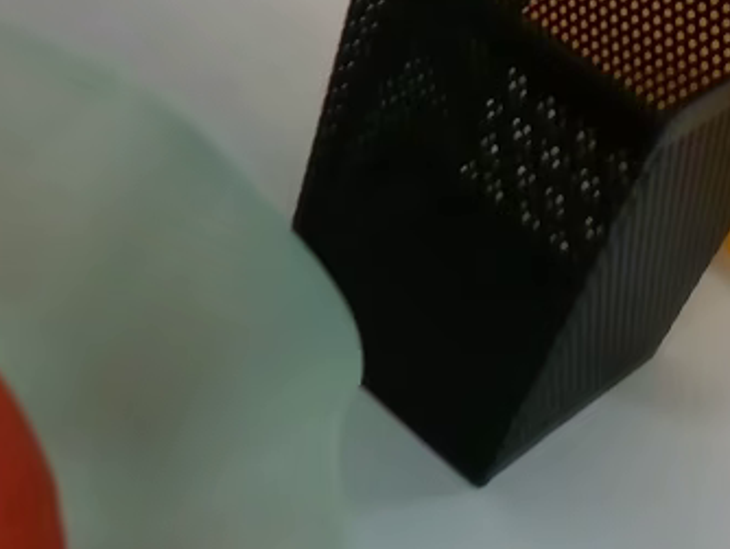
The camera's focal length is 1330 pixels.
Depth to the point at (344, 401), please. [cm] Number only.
24.3
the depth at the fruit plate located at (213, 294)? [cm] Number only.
26.9
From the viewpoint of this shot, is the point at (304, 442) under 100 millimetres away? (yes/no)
no
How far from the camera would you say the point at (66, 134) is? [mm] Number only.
287
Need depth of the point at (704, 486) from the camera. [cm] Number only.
31.6
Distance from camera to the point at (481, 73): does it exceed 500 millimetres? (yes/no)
no
